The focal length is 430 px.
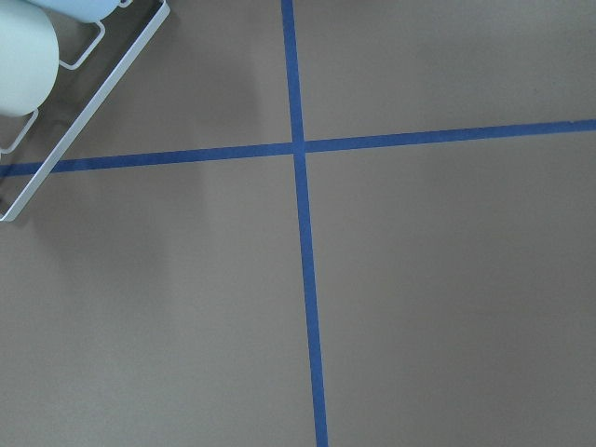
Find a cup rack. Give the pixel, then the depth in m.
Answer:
(101, 92), 0.357 m

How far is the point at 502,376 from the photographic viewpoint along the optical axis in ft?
1.20

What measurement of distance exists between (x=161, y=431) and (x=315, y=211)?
225 mm

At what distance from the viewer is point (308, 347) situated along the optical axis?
365 mm

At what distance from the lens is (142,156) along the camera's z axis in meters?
0.36

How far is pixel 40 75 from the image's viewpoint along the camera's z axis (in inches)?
10.38

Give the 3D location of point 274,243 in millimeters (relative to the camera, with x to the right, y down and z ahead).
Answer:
(-20, 15, 365)

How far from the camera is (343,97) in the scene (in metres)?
0.37

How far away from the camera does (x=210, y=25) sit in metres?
0.37

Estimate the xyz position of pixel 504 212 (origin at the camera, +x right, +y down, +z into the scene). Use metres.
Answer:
(0.174, -0.011, 0.367)

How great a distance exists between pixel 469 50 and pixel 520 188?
4.91 inches

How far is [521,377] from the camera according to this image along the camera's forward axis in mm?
366

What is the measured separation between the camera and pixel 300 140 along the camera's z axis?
0.37m

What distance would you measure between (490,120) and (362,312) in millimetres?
195

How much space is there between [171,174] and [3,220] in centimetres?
14.4
